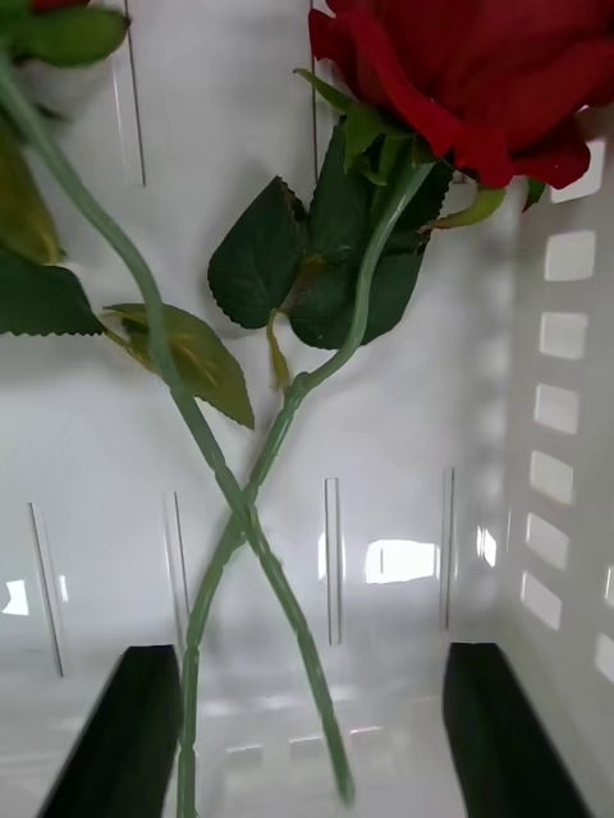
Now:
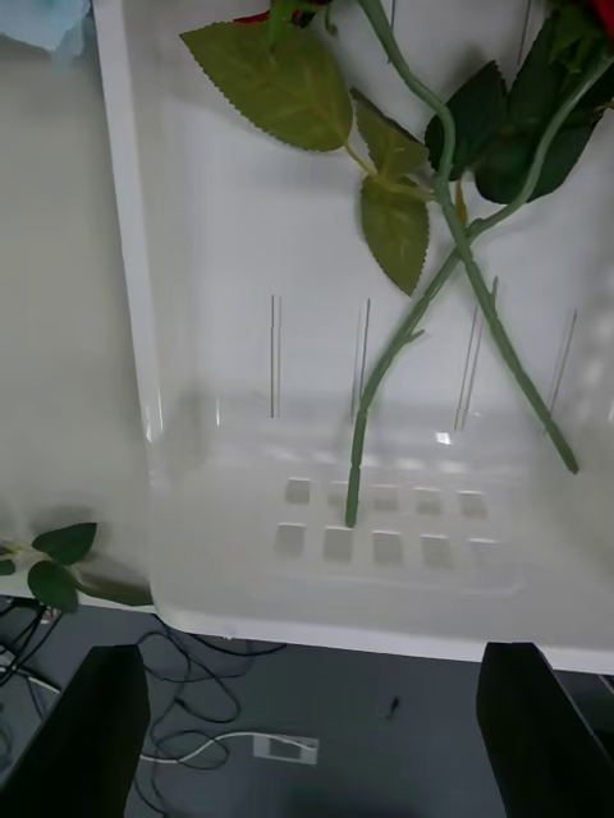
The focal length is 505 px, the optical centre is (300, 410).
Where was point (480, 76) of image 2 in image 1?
[265, 195]
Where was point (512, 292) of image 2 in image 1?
[367, 456]
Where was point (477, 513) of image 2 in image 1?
[380, 771]
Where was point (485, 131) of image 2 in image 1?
[285, 263]
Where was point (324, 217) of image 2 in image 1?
[88, 390]
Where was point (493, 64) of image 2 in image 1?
[277, 181]
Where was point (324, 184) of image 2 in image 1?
[80, 346]
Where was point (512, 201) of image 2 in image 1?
[342, 345]
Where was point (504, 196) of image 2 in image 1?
[331, 340]
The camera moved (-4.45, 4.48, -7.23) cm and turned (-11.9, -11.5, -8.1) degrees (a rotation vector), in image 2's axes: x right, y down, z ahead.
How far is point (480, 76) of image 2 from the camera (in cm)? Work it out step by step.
Match in image 1: (265, 195)
Lens distortion: too large to triangulate
Depth by eye ≈ 20.5 cm
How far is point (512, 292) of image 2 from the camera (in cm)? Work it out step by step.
Match in image 1: (367, 456)
Lens distortion: small
Without the rotation = (367, 456) rotated by (11.9, 11.5, 8.1) degrees = (475, 367)
Disparity in y = 367 − 292 = 75 px
Pixels from centre = 367 − 410 = -43 px
Depth = (focal length × move down − pixels from centre × move ahead) / disparity = (505 × 4.48 − (-43) × (-7.23)) / 75 = (2262.4 − 310.89) / 75 = 1951.51 / 75 = 26.0 cm
